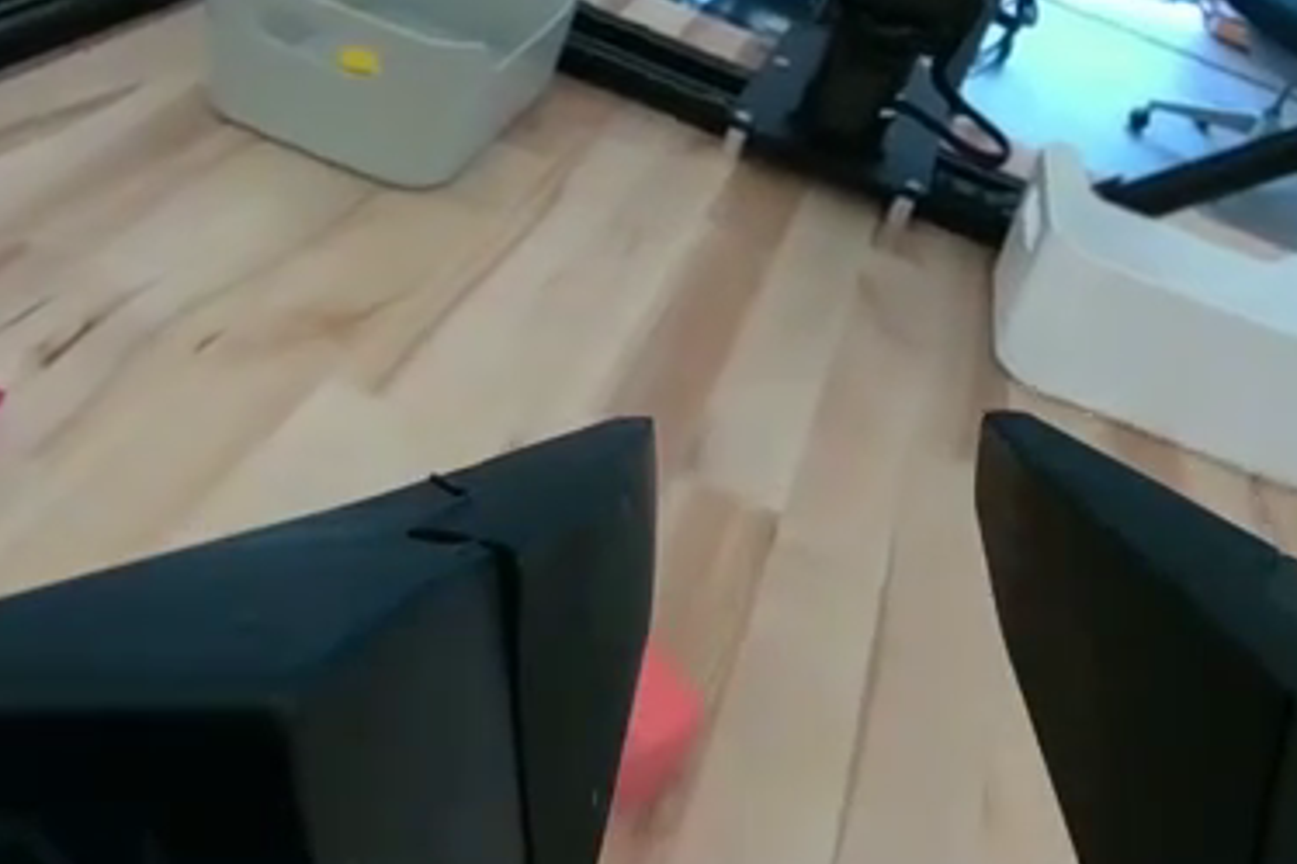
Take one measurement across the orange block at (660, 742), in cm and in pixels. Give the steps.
Physical size ≈ 3.6 cm
Edges: (648, 802), (675, 669)
Apparent size = √((675 − 648)² + (802 − 669)²) = 136 px
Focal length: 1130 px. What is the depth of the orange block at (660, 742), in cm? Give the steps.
Depth = focal length × physical size ÷ apparent size = 1130 × 3.6 ÷ 136 = 29.9 cm
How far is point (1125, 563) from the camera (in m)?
0.07
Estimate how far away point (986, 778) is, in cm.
35.9
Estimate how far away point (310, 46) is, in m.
0.50
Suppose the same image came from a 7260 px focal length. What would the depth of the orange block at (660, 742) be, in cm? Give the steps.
Depth = focal length × physical size ÷ apparent size = 7260 × 3.6 ÷ 136 = 192.2 cm
